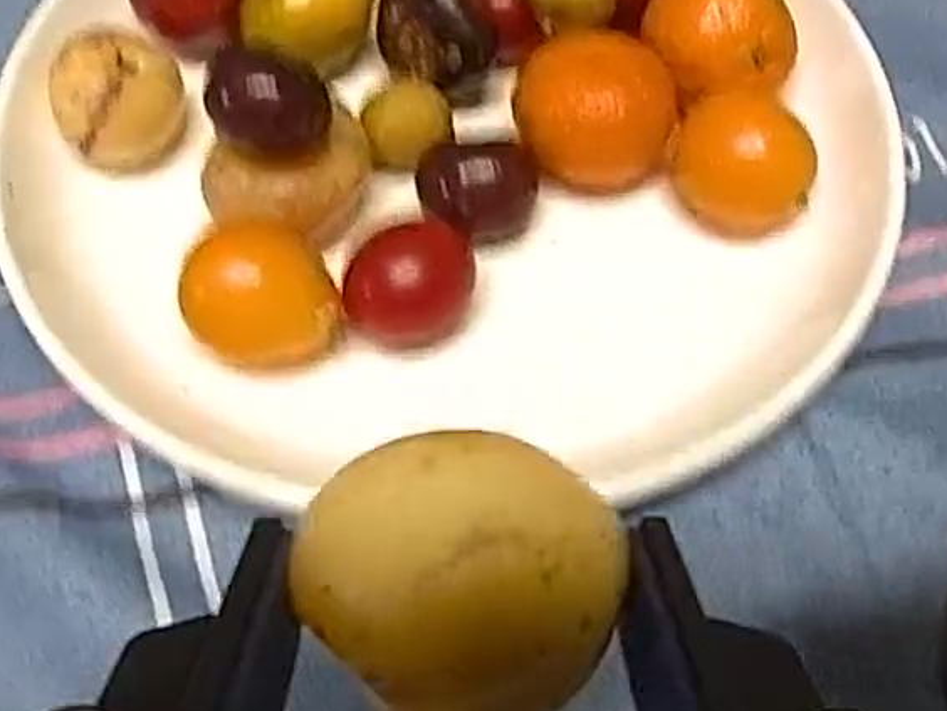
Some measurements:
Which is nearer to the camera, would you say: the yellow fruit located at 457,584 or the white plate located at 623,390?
The yellow fruit
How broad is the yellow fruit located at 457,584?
3.3 cm
